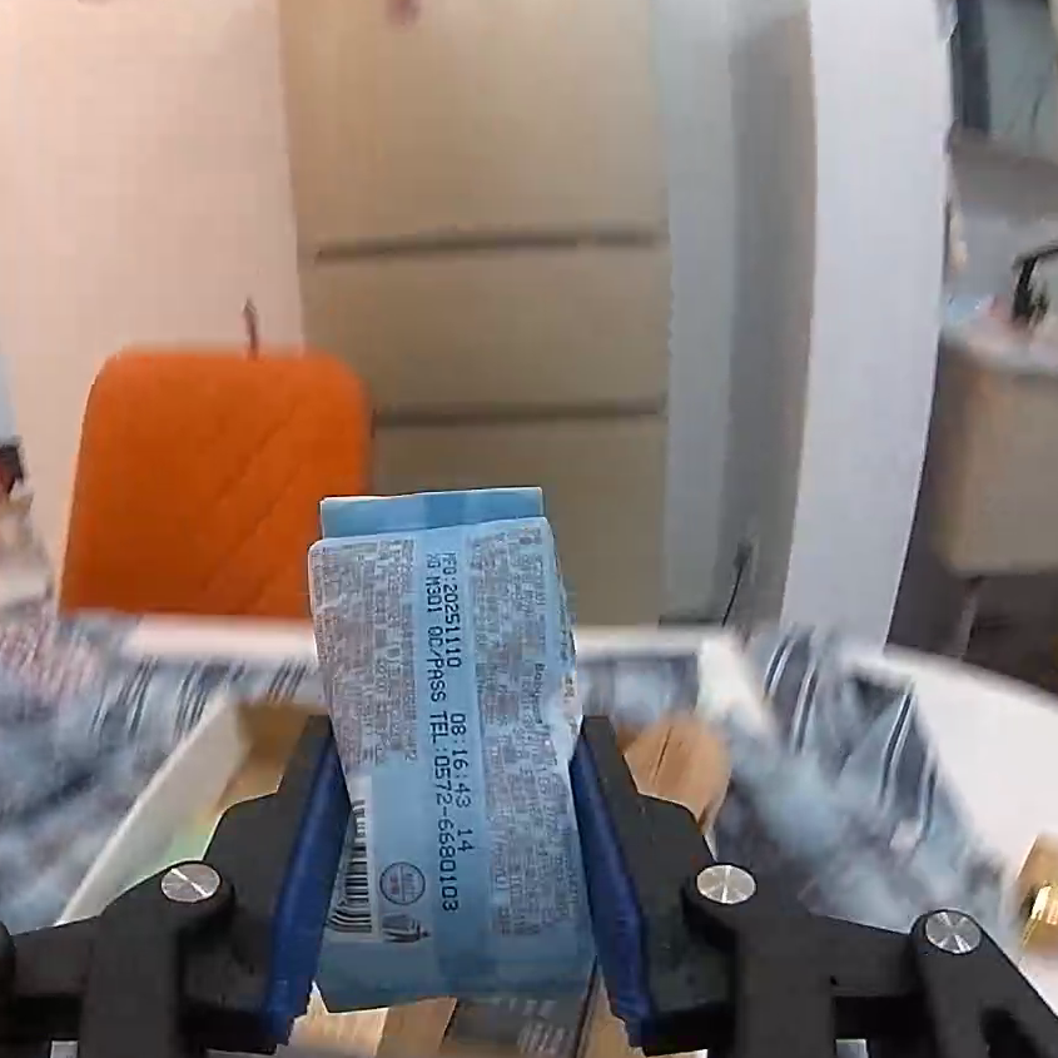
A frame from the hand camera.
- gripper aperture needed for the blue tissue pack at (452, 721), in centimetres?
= 3.5
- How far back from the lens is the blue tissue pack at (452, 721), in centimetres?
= 10.9
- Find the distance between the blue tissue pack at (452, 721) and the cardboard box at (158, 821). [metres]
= 0.270
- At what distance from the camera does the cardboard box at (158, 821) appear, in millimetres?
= 318
